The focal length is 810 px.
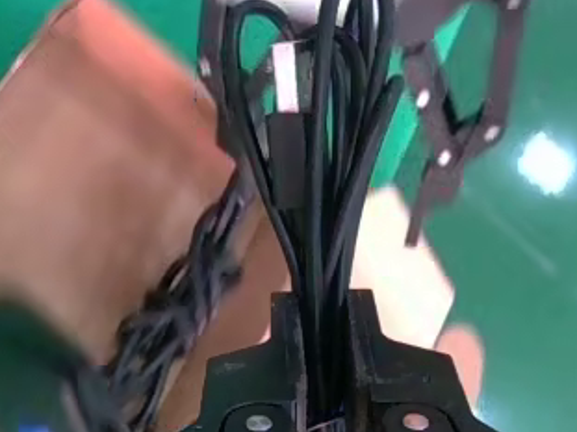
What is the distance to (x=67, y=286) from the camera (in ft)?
1.388

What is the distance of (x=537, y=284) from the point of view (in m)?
0.701

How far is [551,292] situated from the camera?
2.341ft

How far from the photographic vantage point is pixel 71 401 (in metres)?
0.416

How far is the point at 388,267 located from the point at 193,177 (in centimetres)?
14.3

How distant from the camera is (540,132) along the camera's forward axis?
0.725 m

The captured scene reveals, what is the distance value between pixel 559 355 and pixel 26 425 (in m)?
0.489

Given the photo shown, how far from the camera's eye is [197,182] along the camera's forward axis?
0.477m

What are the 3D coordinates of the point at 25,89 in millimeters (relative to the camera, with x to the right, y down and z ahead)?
(-135, -64, 423)

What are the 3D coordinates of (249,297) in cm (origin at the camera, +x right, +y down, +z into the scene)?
(-2.1, 4.5, 44.0)

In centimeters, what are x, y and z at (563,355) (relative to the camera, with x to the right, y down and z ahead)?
(24.5, 12.5, 71.6)

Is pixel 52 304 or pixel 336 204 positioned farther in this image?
pixel 52 304

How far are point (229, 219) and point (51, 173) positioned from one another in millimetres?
96

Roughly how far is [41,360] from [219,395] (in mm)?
314

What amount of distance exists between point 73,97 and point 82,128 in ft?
0.055

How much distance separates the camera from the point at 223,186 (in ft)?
1.582

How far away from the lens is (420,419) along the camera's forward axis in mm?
113

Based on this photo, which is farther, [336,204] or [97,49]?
[97,49]

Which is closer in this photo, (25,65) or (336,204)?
(336,204)

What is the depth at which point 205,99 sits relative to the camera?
0.437m

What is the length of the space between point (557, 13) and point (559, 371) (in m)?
0.321
